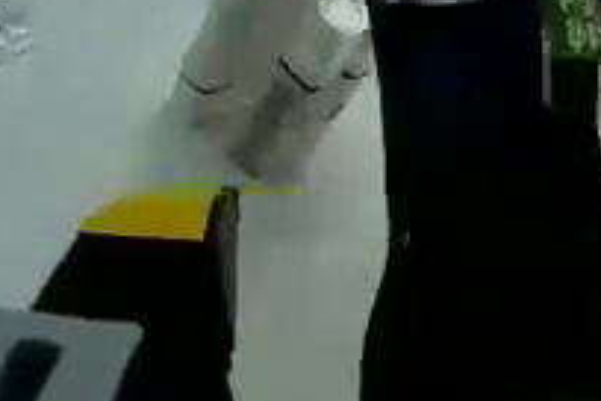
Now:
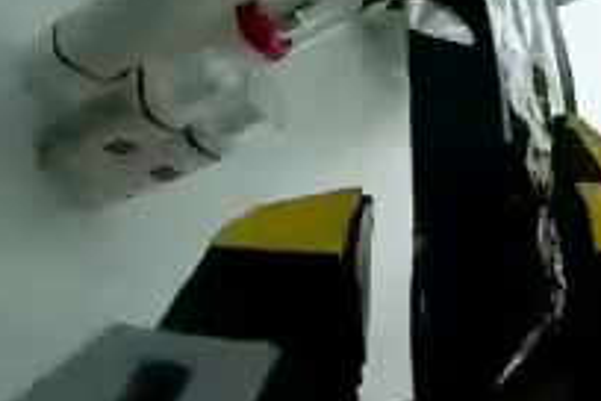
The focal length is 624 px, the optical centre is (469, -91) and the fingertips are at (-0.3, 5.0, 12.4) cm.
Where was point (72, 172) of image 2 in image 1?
[274, 163]
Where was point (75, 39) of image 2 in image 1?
[210, 71]
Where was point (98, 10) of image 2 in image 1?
[212, 37]
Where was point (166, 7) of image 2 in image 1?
out of view
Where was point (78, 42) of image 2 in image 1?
[214, 71]
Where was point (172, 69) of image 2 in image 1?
[311, 44]
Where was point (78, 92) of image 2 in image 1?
[242, 105]
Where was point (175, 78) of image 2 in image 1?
[319, 49]
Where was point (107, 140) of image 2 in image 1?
[286, 125]
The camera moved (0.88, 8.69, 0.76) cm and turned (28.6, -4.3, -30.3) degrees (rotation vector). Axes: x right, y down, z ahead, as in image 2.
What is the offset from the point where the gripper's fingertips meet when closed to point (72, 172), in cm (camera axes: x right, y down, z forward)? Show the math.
Match in image 1: (274, 163)
Lens distortion: too large to triangulate
Depth by eye ≈ 24.4 cm
Right of the camera ≈ -19.8 cm
Down from the camera ≈ 13.1 cm
From the fingertips = (right, down, depth) - fingertips = (-19.8, 13.1, 24.4) - (-0.3, 5.0, 12.4) = (-19.5, 8.1, 12.0) cm
Would the fingertips close on that exact spot? no
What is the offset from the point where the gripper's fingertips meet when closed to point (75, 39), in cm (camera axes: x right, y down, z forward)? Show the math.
Match in image 1: (210, 71)
Lens distortion: too large to triangulate
Depth by eye ≈ 25.9 cm
Right of the camera ≈ -19.5 cm
Down from the camera ≈ 6.5 cm
From the fingertips = (right, down, depth) - fingertips = (-19.5, 6.5, 25.9) - (-0.3, 5.0, 12.4) = (-19.2, 1.5, 13.5) cm
Would the fingertips close on that exact spot? no
